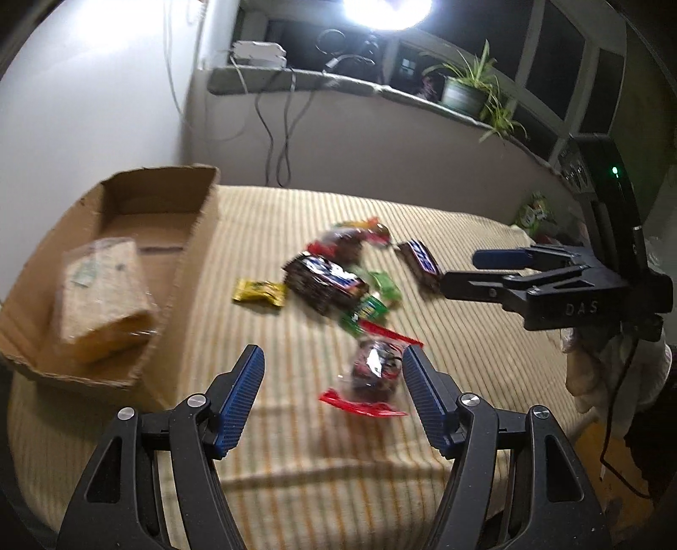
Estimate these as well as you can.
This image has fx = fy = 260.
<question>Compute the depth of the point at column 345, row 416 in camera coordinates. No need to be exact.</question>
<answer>Approximately 6 in.</answer>
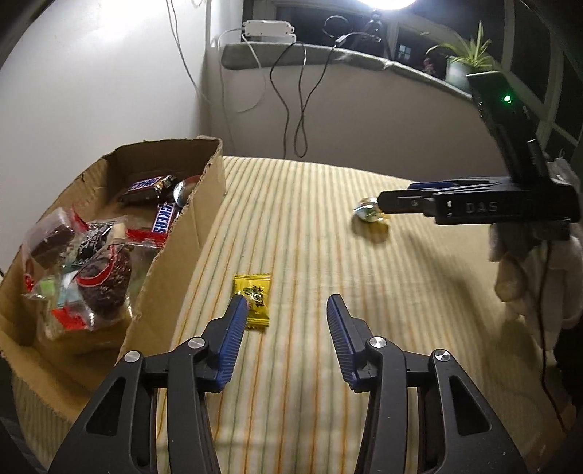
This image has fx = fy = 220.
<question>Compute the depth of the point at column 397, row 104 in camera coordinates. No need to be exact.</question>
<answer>Approximately 18 in.</answer>
